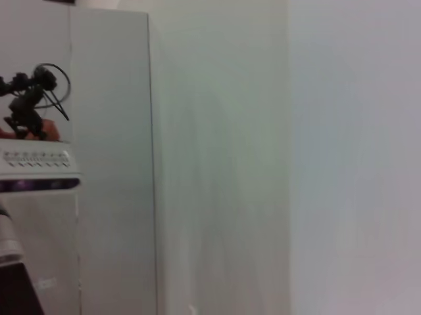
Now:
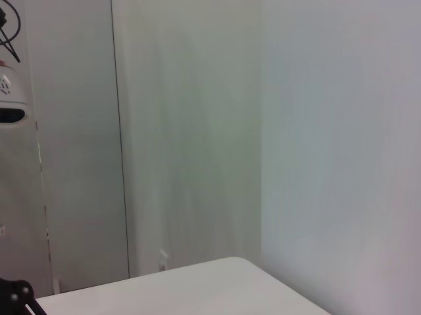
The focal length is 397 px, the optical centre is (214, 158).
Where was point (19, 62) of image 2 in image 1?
[68, 120]
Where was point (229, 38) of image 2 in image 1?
[259, 104]
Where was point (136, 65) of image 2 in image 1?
[171, 124]
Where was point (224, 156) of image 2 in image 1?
[254, 215]
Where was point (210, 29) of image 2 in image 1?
[241, 96]
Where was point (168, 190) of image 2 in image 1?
[198, 246]
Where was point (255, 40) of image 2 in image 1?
[284, 108]
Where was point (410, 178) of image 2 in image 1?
out of view
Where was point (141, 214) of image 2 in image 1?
[171, 268]
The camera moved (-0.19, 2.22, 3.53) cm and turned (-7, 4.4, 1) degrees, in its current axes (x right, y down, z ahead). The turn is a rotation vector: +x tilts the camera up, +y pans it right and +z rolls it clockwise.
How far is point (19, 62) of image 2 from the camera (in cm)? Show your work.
Same point in image 1: (68, 120)
Lens distortion: small
Without the rotation = (68, 120) rotated by (7, -4.4, -1) degrees = (28, 71)
Parallax in x = 28 - 19 = 9 px, too small to triangulate
Depth by eye ≈ 142.5 cm
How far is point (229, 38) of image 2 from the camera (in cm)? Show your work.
Same point in image 1: (259, 104)
Lens distortion: small
Without the rotation = (259, 104) rotated by (7, -4.4, -1) degrees = (228, 53)
Parallax in y = 53 - 38 = 15 px
Pixels from centre = 53 - 158 = -105 px
Depth = (focal length * move down - pixels from centre * move ahead) / parallax = (397 * 2.22 - (-105) * 3.53) / 15 = (881.34 - (-370.65)) / 15 = 1251.99 / 15 = 83.5 cm
